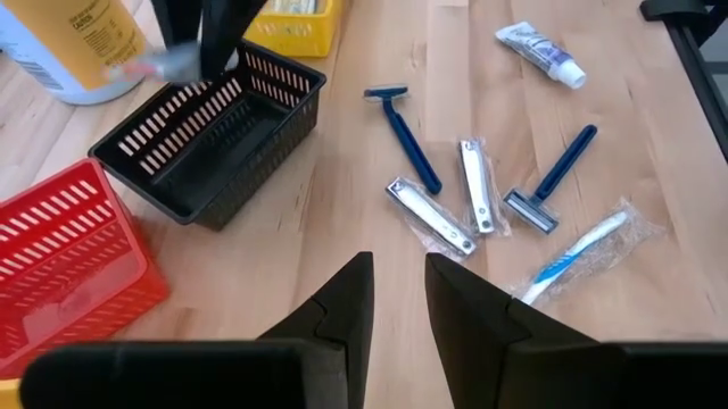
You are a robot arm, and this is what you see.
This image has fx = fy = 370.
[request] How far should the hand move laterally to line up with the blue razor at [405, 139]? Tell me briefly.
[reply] Roughly 2.2 cm to the right.
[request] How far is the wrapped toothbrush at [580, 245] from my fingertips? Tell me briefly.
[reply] 20.6 cm, roughly.
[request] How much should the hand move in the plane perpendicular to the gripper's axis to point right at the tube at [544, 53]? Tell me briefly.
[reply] Approximately 15.2 cm to the right and 7.4 cm up.
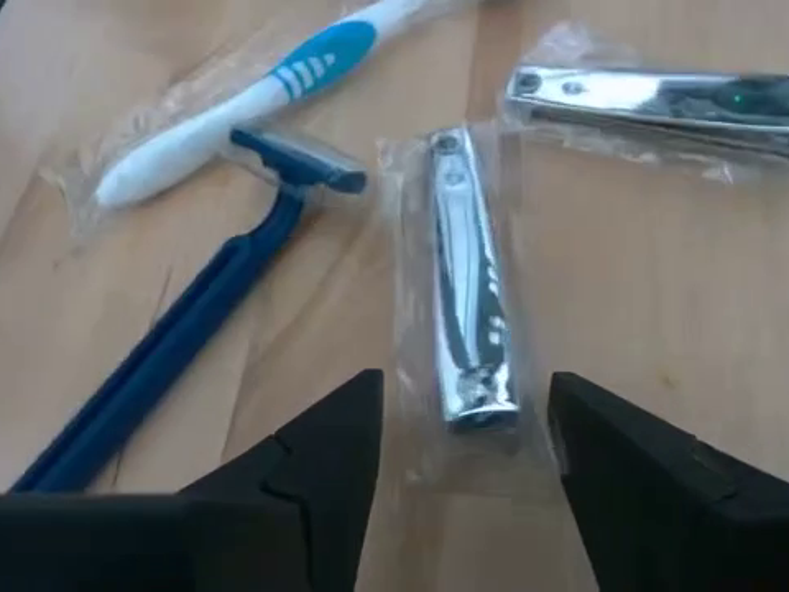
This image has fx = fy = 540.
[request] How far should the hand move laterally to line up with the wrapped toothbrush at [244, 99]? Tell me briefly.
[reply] Roughly 6.4 cm to the left.
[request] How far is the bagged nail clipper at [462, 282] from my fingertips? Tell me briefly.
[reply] 2.4 cm, roughly.
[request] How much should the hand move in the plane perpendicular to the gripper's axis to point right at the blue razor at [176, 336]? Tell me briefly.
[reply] Approximately 7.0 cm to the left and 0.3 cm up.
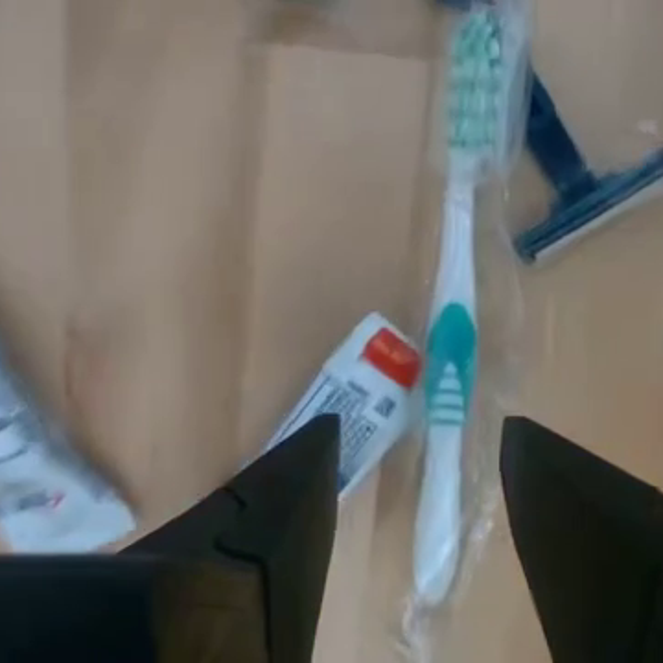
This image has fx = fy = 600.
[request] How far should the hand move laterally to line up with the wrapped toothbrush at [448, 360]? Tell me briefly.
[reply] Roughly 0.7 cm to the right.
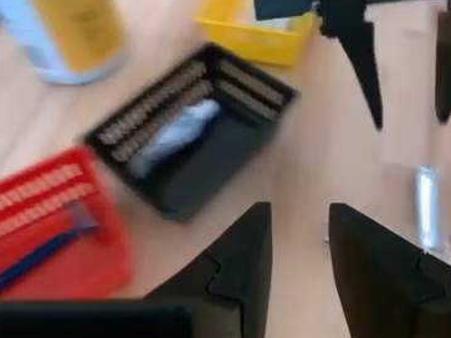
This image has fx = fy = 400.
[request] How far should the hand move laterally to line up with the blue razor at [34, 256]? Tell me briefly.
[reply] Roughly 19.4 cm to the left.
